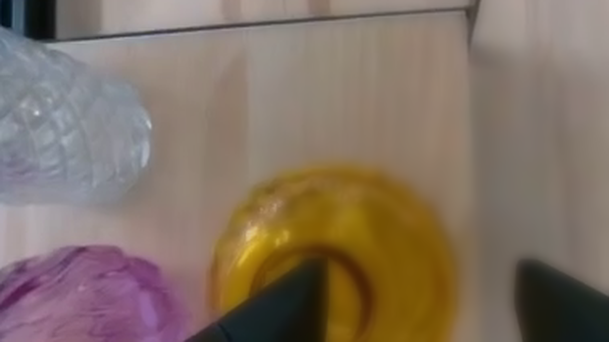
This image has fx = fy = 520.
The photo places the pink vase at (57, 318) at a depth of 15.3 cm.
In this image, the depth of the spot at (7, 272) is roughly 16.2 cm.
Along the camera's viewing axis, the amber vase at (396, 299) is 11.3 cm out.
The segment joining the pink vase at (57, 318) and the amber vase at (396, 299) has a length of 9.7 cm.
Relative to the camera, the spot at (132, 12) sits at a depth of 27.4 cm.
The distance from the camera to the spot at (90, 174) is 19.3 cm.
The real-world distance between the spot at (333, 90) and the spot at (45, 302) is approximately 11.6 cm.
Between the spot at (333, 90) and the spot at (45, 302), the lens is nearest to the spot at (45, 302).
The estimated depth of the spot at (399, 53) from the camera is 19.6 cm.
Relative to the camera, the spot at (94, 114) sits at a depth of 18.8 cm.
